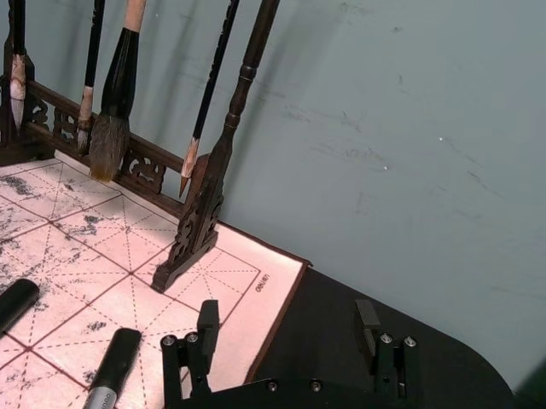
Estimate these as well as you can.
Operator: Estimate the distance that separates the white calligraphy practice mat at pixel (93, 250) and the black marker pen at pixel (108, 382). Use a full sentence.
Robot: Measured point to point, the white calligraphy practice mat at pixel (93, 250) and the black marker pen at pixel (108, 382) are 0.150 metres apart.
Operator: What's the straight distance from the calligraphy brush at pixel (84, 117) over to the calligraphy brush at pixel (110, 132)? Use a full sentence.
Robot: Measured point to point, the calligraphy brush at pixel (84, 117) and the calligraphy brush at pixel (110, 132) are 0.048 metres apart.
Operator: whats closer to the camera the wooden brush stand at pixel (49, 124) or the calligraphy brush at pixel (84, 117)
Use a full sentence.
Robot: Out of the wooden brush stand at pixel (49, 124) and the calligraphy brush at pixel (84, 117), closest to the camera is the calligraphy brush.
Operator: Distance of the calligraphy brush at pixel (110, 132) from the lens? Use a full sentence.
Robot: The calligraphy brush at pixel (110, 132) sits 0.301 metres from the camera.
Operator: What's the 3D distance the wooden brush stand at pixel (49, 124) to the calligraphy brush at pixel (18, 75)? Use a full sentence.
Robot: From the wooden brush stand at pixel (49, 124) to the calligraphy brush at pixel (18, 75) it is 0.072 metres.
